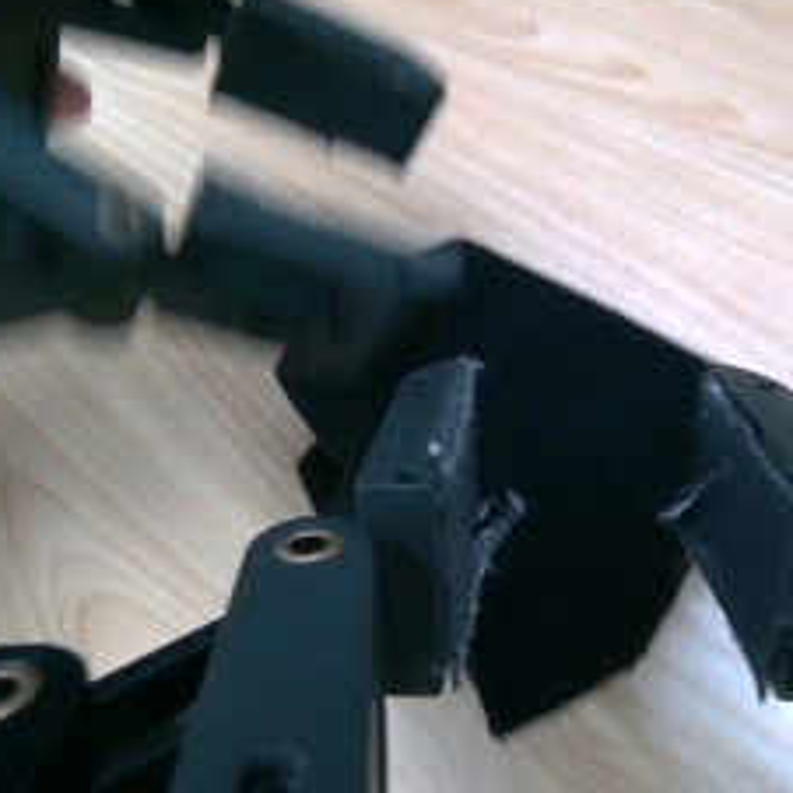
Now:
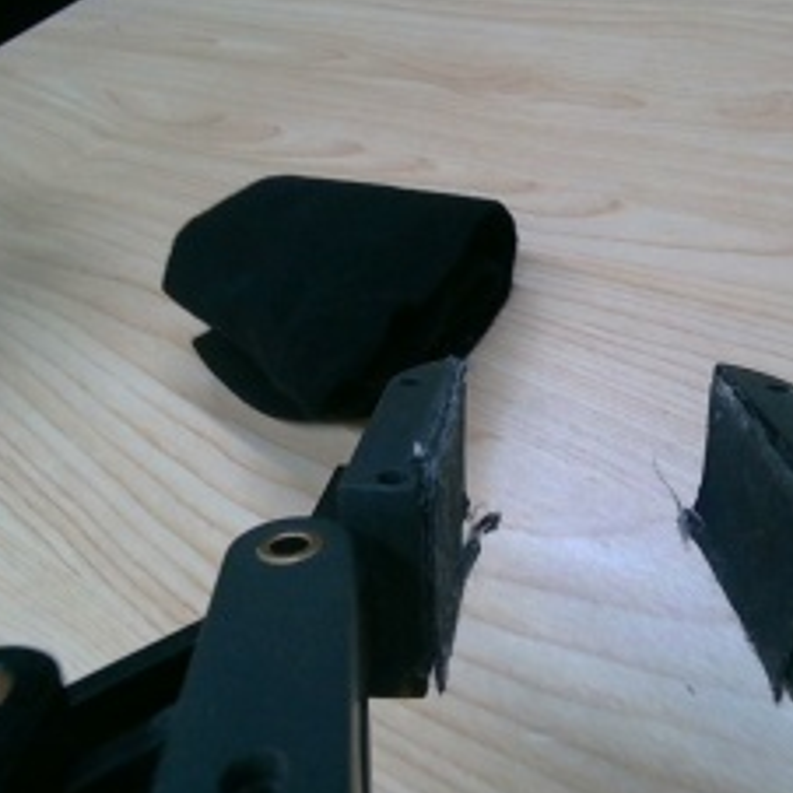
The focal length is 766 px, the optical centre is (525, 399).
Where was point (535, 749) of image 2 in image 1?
out of view
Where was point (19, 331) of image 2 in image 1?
hidden
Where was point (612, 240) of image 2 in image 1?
out of view
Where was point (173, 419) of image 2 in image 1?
hidden
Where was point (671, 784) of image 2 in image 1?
out of view
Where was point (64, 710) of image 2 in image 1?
on the gripper
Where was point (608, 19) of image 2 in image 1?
out of view
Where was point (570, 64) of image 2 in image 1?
out of view
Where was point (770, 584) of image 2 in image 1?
on the gripper
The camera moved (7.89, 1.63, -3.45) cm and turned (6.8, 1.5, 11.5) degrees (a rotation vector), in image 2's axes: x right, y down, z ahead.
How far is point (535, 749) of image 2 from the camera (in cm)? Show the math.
Same point in image 1: out of view, so can't triangulate
Depth by eye ≈ 14.4 cm
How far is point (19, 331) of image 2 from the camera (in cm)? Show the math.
Same point in image 1: hidden, so can't triangulate
Depth by eye ≈ 27.1 cm
